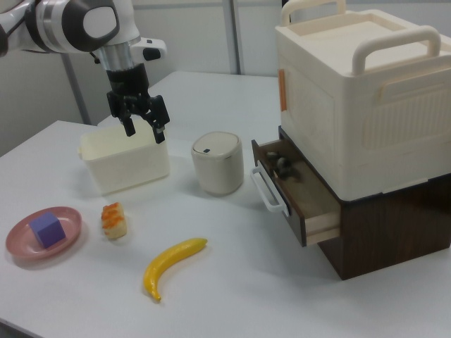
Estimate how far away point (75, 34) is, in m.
0.689
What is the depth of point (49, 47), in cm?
73.3
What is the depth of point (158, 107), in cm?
85.7
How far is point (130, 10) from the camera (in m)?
0.780
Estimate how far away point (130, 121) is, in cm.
94.3
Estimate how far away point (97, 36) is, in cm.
71.1
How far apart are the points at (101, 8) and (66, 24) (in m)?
0.066
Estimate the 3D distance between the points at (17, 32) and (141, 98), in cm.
24.3
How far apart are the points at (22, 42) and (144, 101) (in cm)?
23.7
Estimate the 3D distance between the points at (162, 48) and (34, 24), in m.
0.222
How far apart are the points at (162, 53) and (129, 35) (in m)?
0.069
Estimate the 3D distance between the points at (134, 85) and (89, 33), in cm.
15.4
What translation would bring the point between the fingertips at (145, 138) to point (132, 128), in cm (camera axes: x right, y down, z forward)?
-3.2, -2.4, 2.2
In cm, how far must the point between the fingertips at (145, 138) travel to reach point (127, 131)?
4.6
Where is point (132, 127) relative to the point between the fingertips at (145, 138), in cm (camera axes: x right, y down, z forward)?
-3.2, -2.7, 2.1
